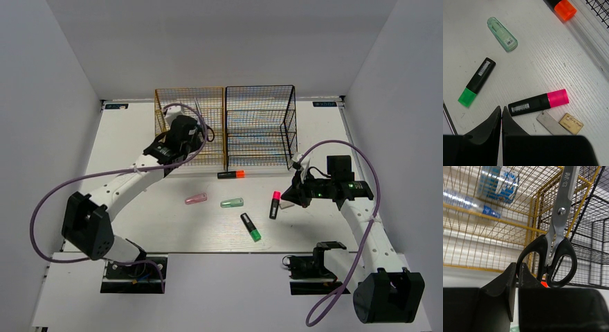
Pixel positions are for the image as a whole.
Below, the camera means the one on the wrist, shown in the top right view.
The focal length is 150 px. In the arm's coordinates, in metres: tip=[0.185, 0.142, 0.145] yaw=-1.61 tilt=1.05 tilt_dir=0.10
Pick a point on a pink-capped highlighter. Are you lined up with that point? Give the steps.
Pink-capped highlighter: at (538, 102)
Going straight down, the gripper lands at: (519, 112)
Error right in the picture ≈ 0.033 m
Error up in the picture ≈ 0.016 m
Picture right, in the arm's axes = (cos(yaw), sin(yaw)) = (cos(-1.61), sin(-1.61)) = (-0.039, -0.999)
Picture up, in the arm's axes = (-sin(yaw), cos(yaw)) = (0.999, -0.039)
Move = error right × picture right + error up × picture up = 0.033 × (-0.039, -0.999) + 0.016 × (0.999, -0.039) = (0.015, -0.034) m
New position = tip + move = (0.185, 0.142) + (0.015, -0.034) = (0.200, 0.108) m
Length of the move = √(0.015² + (-0.034)²) = 0.037 m
Lined up (within 0.02 m)? 0.037 ≥ 0.02, so no
